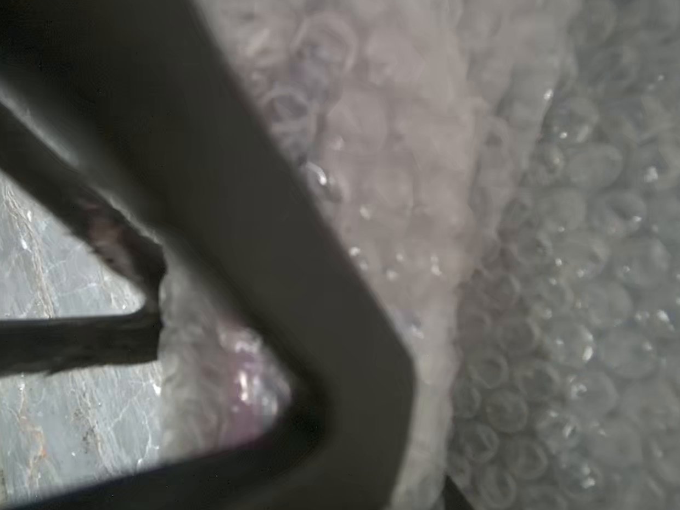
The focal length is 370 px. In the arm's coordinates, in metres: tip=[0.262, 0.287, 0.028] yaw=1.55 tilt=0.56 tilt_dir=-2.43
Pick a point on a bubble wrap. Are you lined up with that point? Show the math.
Bubble wrap: at (673, 136)
Where the gripper would land: (335, 424)
Offset right in the picture: about 0.073 m
Offset up in the picture: about 0.074 m
Picture right, in the arm's axes = (cos(yaw), sin(yaw)) = (cos(1.55), sin(1.55)) = (0.021, 1.000)
Picture up, in the arm's axes = (-sin(yaw), cos(yaw)) = (-1.000, 0.021)
Move = offset right * picture right + offset up * picture up = 0.073 * (0.021, 1.000) + 0.074 * (-1.000, 0.021) = (-0.072, 0.075) m
New position = tip + move = (0.262, 0.287) + (-0.072, 0.075) = (0.190, 0.362) m
Distance to move = sqrt((-0.072)^2 + 0.075^2) = 0.104 m
Lined up (within 0.02 m)? 0.104 >= 0.02, so no
